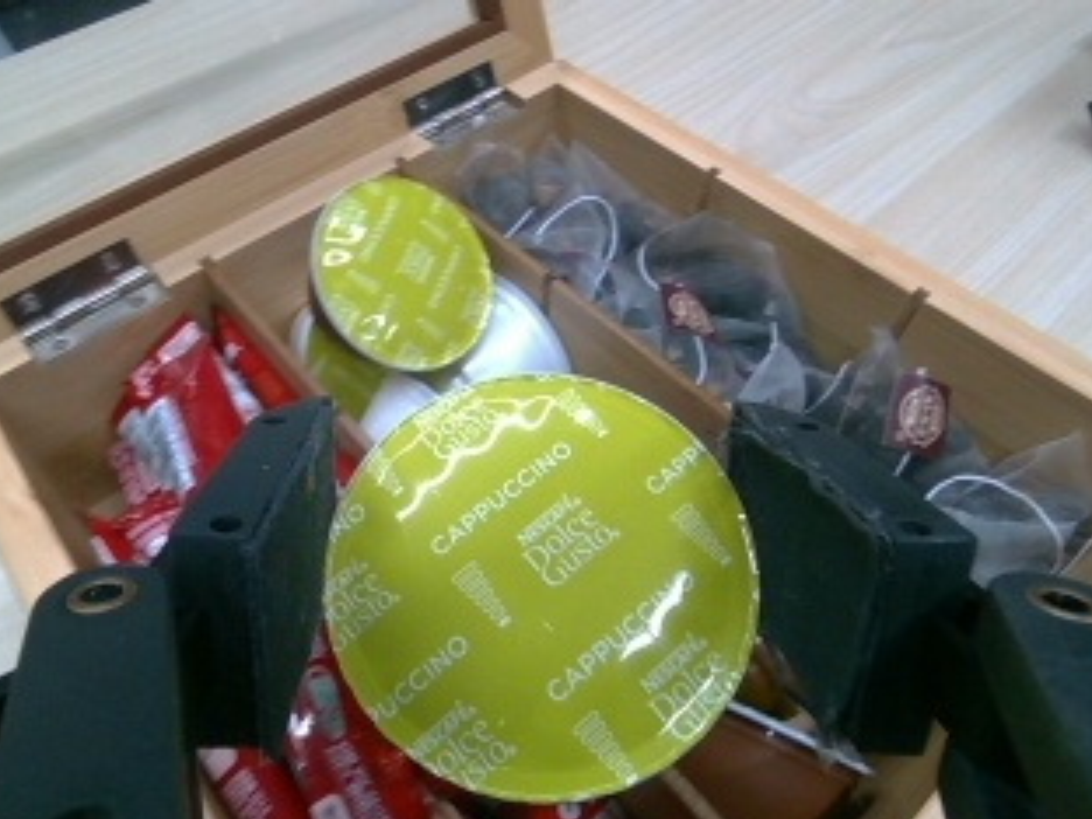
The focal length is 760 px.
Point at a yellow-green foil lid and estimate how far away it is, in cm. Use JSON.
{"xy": [544, 582], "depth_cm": 8.2}
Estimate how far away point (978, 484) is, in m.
0.19
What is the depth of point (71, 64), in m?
0.43
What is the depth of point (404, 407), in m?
0.21
